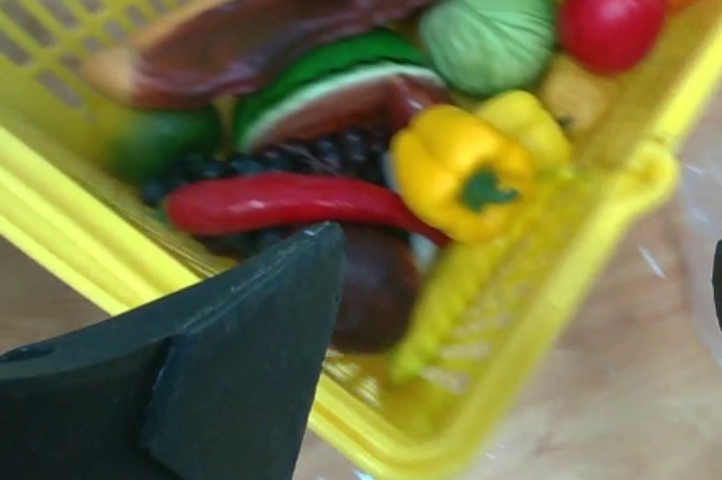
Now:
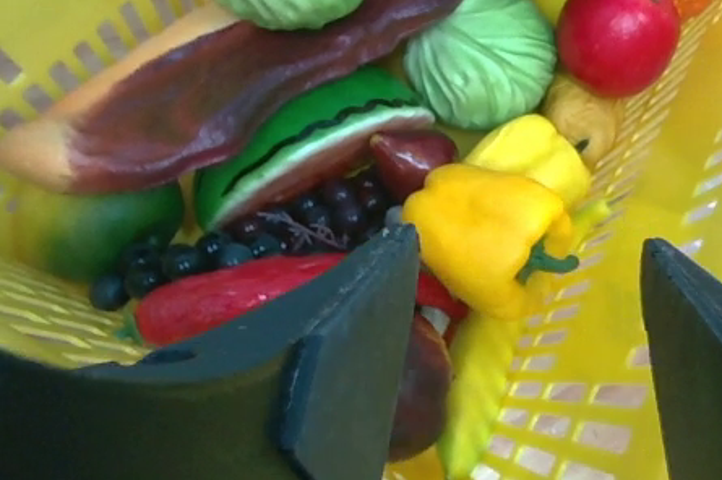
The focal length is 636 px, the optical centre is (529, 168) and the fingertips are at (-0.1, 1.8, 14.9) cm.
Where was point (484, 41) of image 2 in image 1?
[486, 13]
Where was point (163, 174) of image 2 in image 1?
[201, 96]
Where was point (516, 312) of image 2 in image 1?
[469, 235]
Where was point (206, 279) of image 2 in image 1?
[224, 184]
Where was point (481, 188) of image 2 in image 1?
[440, 126]
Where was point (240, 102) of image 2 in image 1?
[269, 46]
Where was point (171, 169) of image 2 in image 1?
[208, 93]
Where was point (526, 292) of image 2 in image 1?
[479, 219]
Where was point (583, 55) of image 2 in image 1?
[576, 34]
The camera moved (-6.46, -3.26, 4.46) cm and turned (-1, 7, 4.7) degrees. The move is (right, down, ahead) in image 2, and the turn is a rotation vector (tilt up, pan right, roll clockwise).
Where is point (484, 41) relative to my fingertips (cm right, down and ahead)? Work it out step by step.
Same point in image 1: (486, 13)
Lens distortion: small
Corrected for the turn = (486, 13) rotated by (1, -7, -4.7) degrees = (393, 6)
Parallax in x = 393 − 484 = -91 px
Pixels from centre = 393 − 529 = -136 px
Depth = (focal length × move right − pixels from centre × move ahead) ÷ parallax = (636 × (-6.46) − (-136) × 4.46) ÷ (-91) = (-4108.56 − (-606.56)) ÷ (-91) = -3502 ÷ (-91) = 38.5 cm
Right of the camera = (x − centre x) × depth ÷ focal length = (484 − 529) × 38.5 ÷ 636 = -2.7 cm
Down from the camera = (y − centre y) × depth ÷ focal length = (41 − 168) × 38.5 ÷ 636 = -7.7 cm
Offset = (right, down, depth) − fingertips = (-2.7, -7.7, 38.5) − (-0.1, 1.8, 14.9) = (-2.6, -9.5, 23.6) cm
Between the fingers? no
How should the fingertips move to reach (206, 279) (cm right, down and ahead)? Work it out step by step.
Same point in image 1: (224, 184)
Lens distortion: small
Corrected for the turn = (224, 184) rotated by (1, -7, -4.7) degrees = (124, 204)
Parallax in x = 124 − 206 = -82 px
Pixels from centre = 124 − 529 = -405 px
Depth = (focal length × move right − pixels from centre × move ahead) ÷ parallax = (636 × (-6.46) − (-405) × 4.46) ÷ (-82) = (-4108.56 − (-1806.3)) ÷ (-82) = -2302.26 ÷ (-82) = 28.1 cm
Right of the camera = (x − centre x) × depth ÷ focal length = (206 − 529) × 28.1 ÷ 636 = -14.3 cm
Down from the camera = (y − centre y) × depth ÷ focal length = (279 − 168) × 28.1 ÷ 636 = 4.9 cm
Offset = (right, down, depth) − fingertips = (-14.3, 4.9, 28.1) − (-0.1, 1.8, 14.9) = (-14.2, 3.1, 13.2) cm
Between the fingers? no
